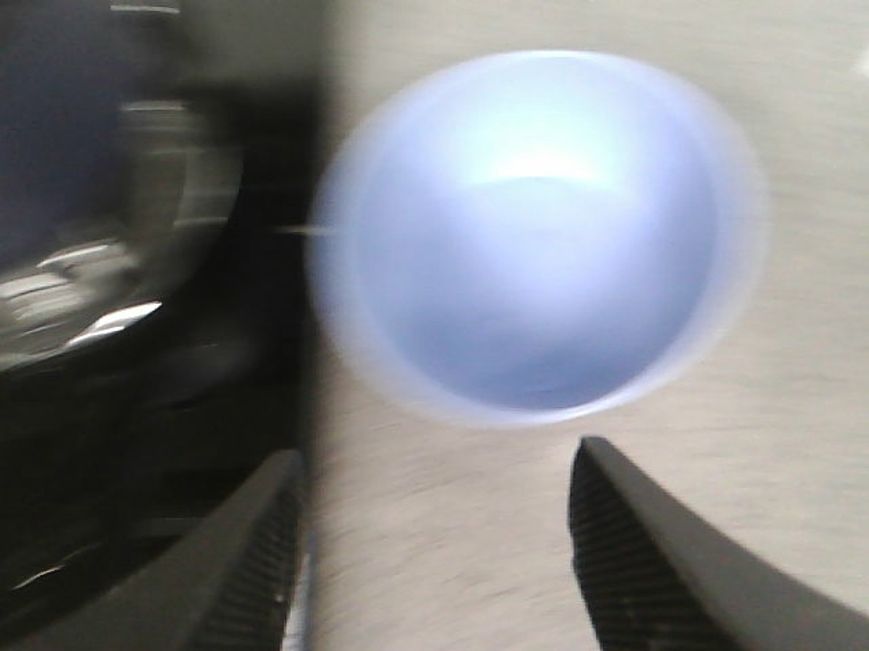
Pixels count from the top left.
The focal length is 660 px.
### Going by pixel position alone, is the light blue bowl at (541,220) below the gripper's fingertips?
no

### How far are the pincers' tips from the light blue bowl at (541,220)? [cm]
19.9 cm

